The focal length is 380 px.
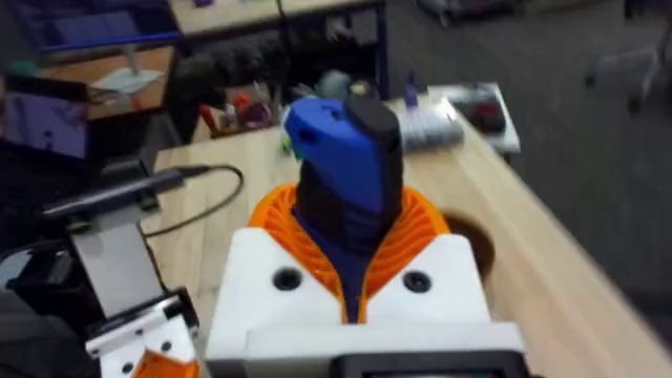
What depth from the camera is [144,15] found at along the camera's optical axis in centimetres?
144.5

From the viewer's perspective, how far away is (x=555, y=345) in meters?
0.56

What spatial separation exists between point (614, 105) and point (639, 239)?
124.7 centimetres

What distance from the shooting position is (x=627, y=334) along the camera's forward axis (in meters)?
0.56

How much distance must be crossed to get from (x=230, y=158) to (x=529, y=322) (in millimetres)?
828

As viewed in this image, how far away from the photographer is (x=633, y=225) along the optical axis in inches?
64.98

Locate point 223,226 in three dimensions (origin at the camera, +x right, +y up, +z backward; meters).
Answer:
(-0.255, -0.093, -0.834)

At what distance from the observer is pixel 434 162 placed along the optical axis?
3.165ft

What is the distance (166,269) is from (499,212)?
2.218 ft

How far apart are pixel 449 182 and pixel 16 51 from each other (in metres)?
2.72

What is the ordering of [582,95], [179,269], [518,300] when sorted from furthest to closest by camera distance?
[582,95] → [179,269] → [518,300]

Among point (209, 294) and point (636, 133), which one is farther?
point (636, 133)

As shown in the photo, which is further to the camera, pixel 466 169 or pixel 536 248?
pixel 466 169

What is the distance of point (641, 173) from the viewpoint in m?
1.91

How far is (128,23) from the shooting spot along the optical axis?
1.44 m

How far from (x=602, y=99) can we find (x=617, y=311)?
2.46m

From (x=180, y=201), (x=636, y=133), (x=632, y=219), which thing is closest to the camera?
(x=180, y=201)

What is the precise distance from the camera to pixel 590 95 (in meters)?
2.60

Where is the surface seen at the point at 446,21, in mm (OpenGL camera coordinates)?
(1130, 1728, -4085)

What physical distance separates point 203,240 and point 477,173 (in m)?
0.64

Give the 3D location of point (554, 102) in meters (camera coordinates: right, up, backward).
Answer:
(1.435, 0.545, -2.568)

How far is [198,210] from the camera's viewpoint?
0.89 meters

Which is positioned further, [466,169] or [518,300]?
[466,169]
